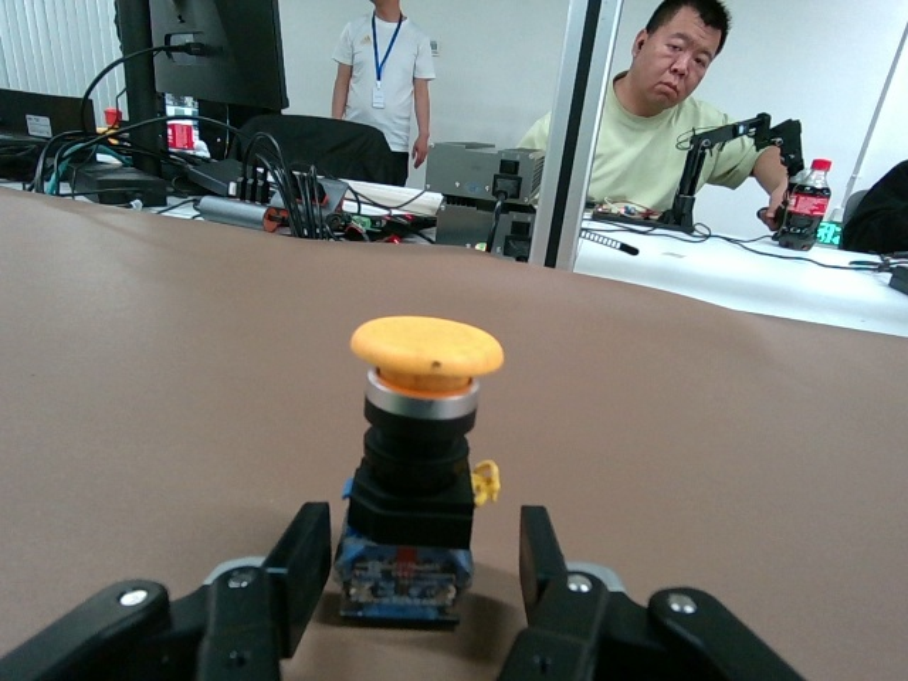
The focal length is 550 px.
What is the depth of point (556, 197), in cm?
47.0
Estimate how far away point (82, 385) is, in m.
0.249
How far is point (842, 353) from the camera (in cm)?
41.2
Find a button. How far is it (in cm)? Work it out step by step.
Location: (419, 454)
Opposite edges: (410, 621), (431, 318)
Apparent size = √((431 - 410)² + (621 - 318)²) = 304 px
Physical size ≈ 7.7 cm
Distance = focal length × physical size / apparent size = 550 × 7.7 / 304 = 13.9 cm
